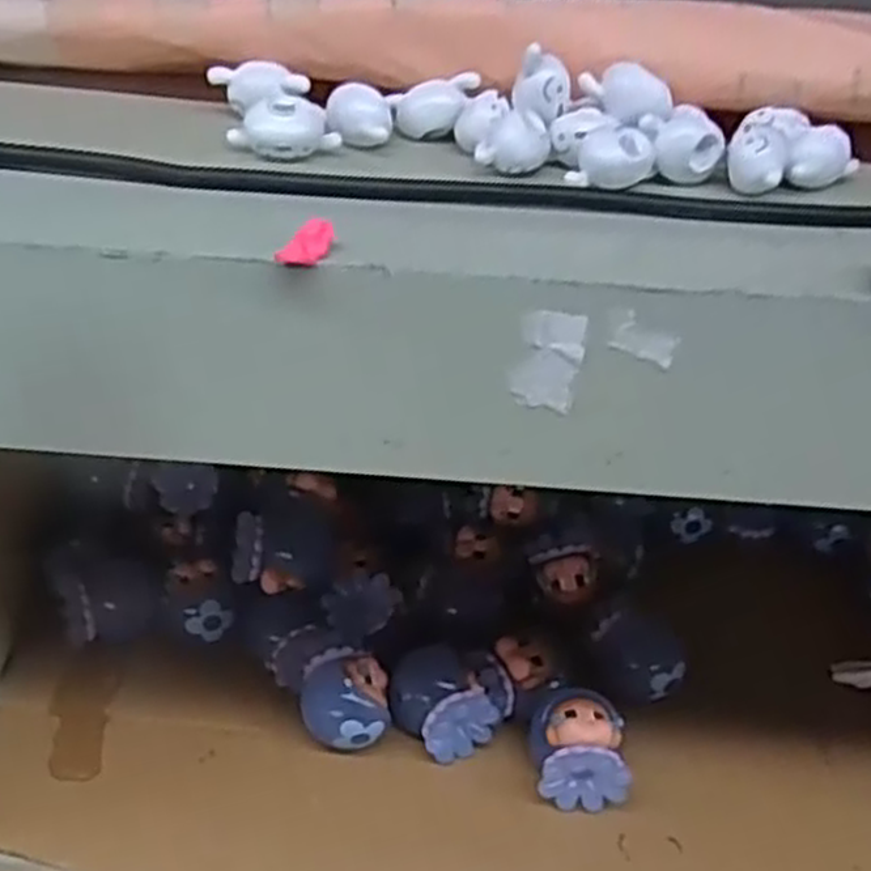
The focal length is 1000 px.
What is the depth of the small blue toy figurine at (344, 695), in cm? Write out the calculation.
Edges: (344, 650), (344, 753)
Actual size ≈ 4.7 cm
Size in the image = 753 − 650 = 103 px
Depth = focal length × actual size ÷ size in the image = 1000 × 4.7 ÷ 103 = 45.6 cm
